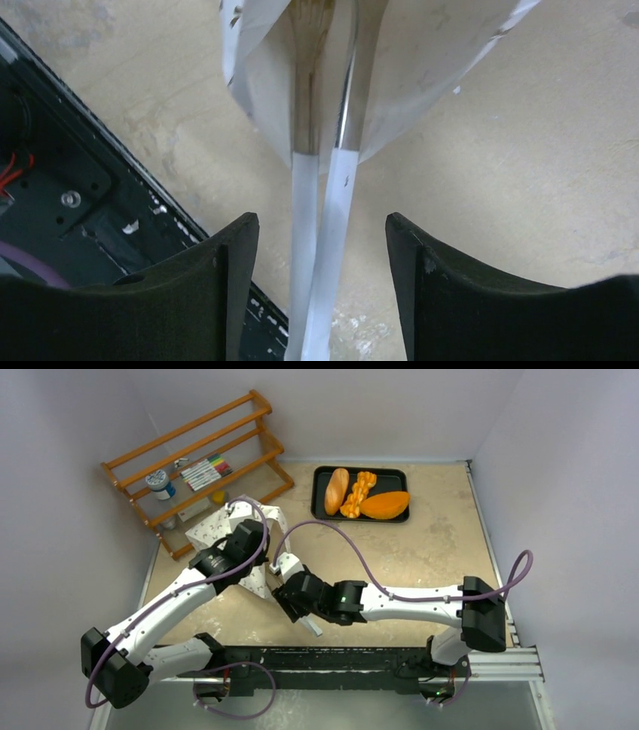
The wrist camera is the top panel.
left or right of the gripper, the black base rail located at (68,189)?
Answer: left
What forward advance puts the fingertips level with the black base rail located at (68,189) in inches?
Answer: 3.1
